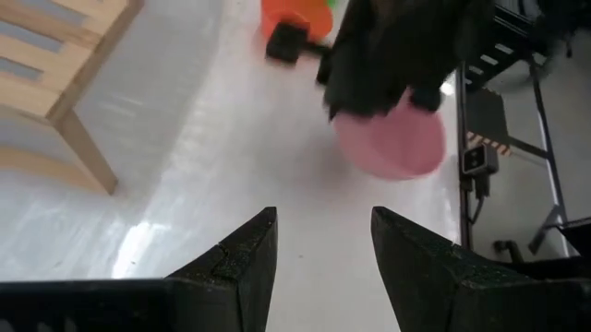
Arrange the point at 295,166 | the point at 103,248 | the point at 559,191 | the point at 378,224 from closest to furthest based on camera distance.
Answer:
1. the point at 378,224
2. the point at 103,248
3. the point at 295,166
4. the point at 559,191

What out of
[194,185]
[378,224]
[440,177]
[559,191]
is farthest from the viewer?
[559,191]

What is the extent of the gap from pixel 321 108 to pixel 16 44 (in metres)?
0.360

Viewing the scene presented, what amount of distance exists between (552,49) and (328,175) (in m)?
0.736

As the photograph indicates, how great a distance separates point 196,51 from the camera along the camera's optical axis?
1.447 feet

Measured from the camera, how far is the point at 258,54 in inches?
18.69

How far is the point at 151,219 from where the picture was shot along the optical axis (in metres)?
0.341

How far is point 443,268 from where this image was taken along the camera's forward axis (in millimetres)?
63

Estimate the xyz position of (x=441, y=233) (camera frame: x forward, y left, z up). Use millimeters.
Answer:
(461, -222, -100)

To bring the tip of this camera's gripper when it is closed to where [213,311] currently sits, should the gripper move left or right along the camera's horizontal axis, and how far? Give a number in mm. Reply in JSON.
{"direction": "left", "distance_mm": 24}

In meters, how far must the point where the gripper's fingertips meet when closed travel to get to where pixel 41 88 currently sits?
0.196

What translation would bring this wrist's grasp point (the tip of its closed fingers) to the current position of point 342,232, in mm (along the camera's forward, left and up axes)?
(300, -50, -68)

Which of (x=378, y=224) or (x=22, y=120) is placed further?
(x=22, y=120)

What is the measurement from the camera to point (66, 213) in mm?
315

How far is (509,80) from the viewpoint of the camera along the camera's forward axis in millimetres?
2296

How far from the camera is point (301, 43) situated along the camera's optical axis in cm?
28.8

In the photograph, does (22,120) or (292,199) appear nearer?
(22,120)

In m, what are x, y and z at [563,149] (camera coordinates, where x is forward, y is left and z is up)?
(2.194, -1.969, 0.144)

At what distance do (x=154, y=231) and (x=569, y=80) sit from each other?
137.04 inches

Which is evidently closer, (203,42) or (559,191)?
(203,42)

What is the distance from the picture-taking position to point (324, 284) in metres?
0.376

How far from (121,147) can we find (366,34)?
0.304 m

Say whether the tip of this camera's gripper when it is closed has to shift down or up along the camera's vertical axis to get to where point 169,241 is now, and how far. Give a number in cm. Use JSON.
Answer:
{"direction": "down", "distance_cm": 6.3}

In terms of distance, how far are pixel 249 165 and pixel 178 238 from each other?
0.415 ft

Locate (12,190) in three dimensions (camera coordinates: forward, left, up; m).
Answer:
(0.307, 0.296, -0.022)

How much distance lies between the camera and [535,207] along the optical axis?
1.875 m

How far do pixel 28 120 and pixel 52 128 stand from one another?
12 millimetres
